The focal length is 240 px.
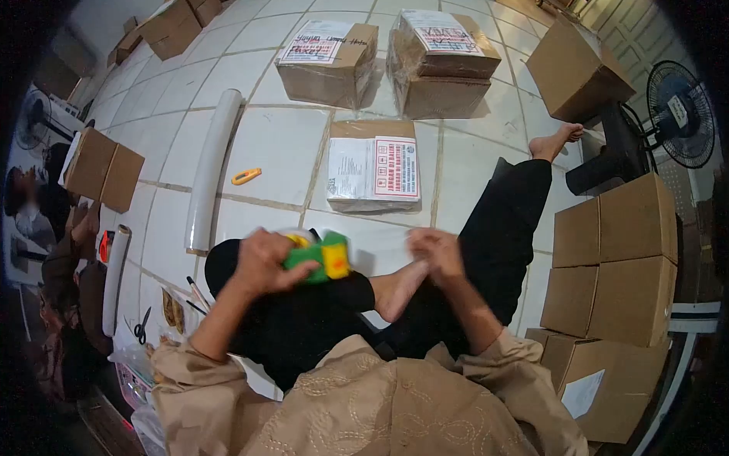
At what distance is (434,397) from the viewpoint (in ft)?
0.716

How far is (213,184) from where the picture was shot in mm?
569

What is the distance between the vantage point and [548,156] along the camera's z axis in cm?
54.3

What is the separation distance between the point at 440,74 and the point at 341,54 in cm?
24.6

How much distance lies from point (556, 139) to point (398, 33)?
558 mm

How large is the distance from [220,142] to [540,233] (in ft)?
3.252

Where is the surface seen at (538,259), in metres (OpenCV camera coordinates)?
(0.504, 0.092, 0.551)

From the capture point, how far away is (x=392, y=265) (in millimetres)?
564

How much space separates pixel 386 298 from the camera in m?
0.481

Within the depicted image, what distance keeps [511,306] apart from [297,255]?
47.0 cm

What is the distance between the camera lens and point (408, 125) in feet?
1.733

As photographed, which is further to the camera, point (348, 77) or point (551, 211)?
point (551, 211)

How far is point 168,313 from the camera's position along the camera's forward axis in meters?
0.494

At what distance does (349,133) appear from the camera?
51.7 centimetres

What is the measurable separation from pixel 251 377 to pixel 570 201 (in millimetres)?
1125

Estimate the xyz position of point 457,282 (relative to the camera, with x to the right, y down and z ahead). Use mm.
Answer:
(148, 88, 352)

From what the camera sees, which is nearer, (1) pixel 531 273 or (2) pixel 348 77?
(2) pixel 348 77

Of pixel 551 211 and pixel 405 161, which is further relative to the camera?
pixel 551 211

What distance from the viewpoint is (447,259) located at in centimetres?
36.5

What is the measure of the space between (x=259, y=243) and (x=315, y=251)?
8.1 centimetres

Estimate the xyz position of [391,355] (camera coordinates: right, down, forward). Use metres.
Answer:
(0.043, 0.205, 0.341)
